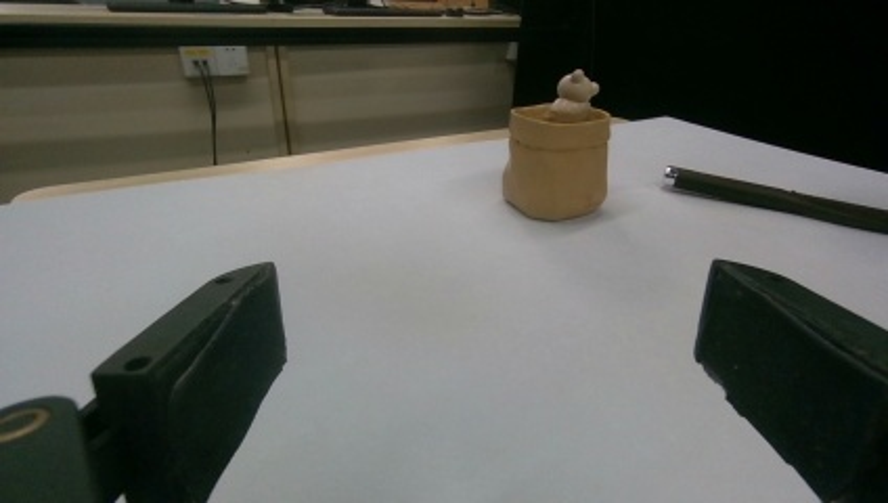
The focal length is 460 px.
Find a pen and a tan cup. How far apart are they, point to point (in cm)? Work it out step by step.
Pen: pixel (842, 214), depth: about 36.9 cm
Tan cup: pixel (556, 168), depth: about 33.6 cm
Difference across the image: about 24.6 cm
Depth difference = 36.9 - 33.6 = 3.3 cm
Total distance = sqrt(difference across the image^2 + depth difference^2) = sqrt(24.6^2 + 3.3^2) = 24.8 cm
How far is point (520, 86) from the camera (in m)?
1.50
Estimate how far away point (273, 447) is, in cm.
17.9
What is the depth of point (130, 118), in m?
1.26
